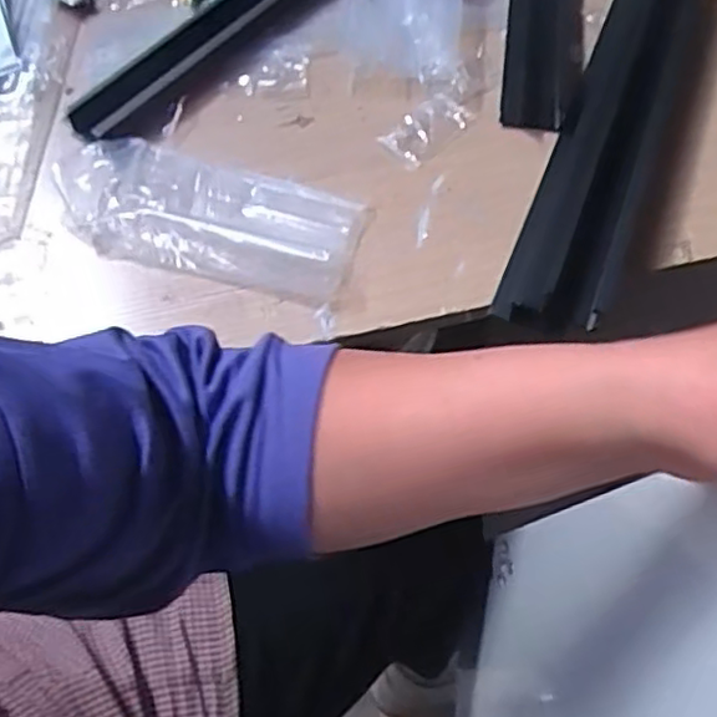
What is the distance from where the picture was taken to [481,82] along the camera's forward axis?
23.13 inches

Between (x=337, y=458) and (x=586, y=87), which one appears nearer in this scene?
(x=337, y=458)

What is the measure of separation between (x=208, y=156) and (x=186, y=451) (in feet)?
1.024

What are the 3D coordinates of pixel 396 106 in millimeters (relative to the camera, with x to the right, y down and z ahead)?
(29, -192, 572)

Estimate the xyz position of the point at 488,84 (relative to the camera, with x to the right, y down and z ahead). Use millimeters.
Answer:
(102, -216, 588)

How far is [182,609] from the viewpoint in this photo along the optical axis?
0.520 meters

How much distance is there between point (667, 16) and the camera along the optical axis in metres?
0.542

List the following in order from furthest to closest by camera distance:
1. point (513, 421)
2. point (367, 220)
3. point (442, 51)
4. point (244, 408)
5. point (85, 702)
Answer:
point (442, 51)
point (367, 220)
point (85, 702)
point (244, 408)
point (513, 421)

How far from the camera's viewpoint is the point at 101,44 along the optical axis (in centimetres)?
62.4

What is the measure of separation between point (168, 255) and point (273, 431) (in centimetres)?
23.5

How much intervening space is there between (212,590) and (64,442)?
0.951 ft

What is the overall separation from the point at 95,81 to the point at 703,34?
0.469 metres

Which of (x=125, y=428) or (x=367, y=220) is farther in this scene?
(x=367, y=220)

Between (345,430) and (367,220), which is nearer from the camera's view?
(345,430)

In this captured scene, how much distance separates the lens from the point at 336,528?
0.333m

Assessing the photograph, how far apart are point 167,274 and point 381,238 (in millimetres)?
146

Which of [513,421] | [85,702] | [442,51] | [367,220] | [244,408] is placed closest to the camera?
[513,421]

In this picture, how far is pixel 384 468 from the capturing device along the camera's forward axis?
308 millimetres

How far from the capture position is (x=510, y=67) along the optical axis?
0.594m

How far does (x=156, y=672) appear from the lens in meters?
0.501

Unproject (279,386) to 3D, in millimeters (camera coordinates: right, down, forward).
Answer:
(-33, 11, 325)

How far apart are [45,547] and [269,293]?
25.6cm

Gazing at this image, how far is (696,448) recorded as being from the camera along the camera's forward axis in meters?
0.252
